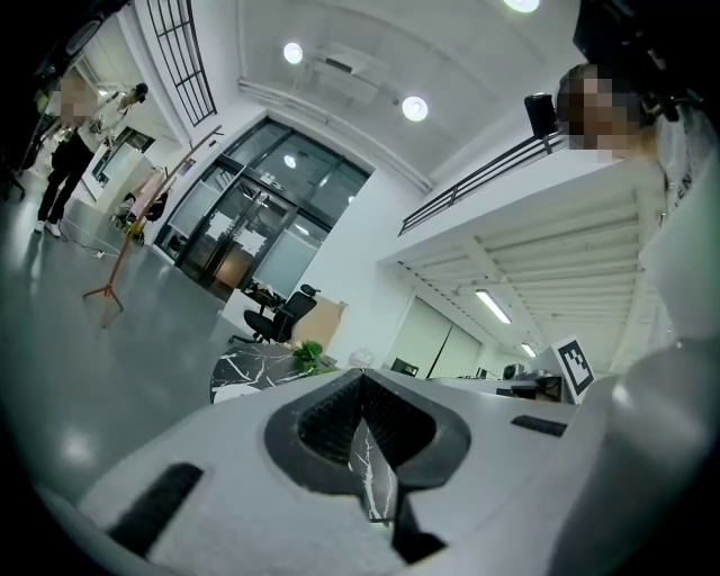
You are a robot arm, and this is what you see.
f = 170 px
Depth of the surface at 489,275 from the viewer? 2.1 meters
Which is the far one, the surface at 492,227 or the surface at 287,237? the surface at 287,237
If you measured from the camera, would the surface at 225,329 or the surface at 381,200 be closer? the surface at 225,329
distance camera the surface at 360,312 3.5 meters
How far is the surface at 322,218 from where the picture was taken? 3.6 meters
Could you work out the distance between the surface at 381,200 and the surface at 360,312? 2.7 meters
